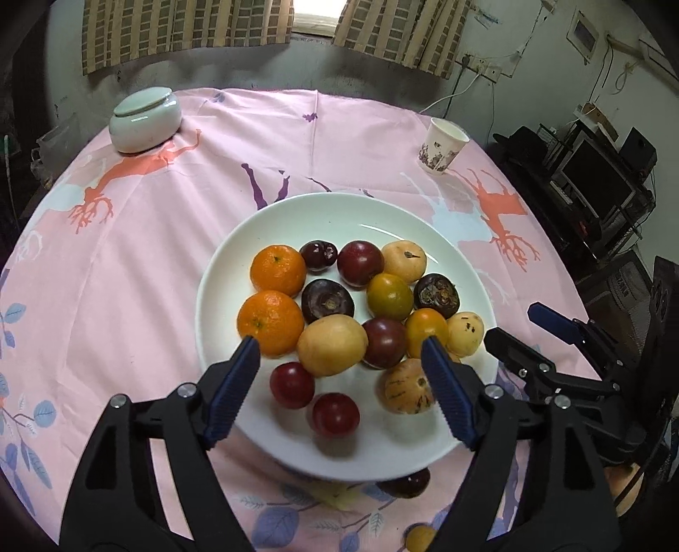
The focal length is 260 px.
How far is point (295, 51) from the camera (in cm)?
72.2
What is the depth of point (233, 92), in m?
0.45
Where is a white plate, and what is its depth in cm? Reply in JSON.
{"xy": [390, 445], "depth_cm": 15.6}
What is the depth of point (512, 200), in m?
0.40
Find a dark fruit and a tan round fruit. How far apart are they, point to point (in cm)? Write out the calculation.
Dark fruit: at (359, 259), depth: about 21.2 cm
Tan round fruit: at (404, 257), depth: about 22.9 cm
Offset across the image: about 4.2 cm
Depth offset = 22.9 - 21.2 = 1.7 cm
Total distance = sqrt(offset across the image^2 + depth offset^2) = sqrt(4.2^2 + 1.7^2) = 4.5 cm
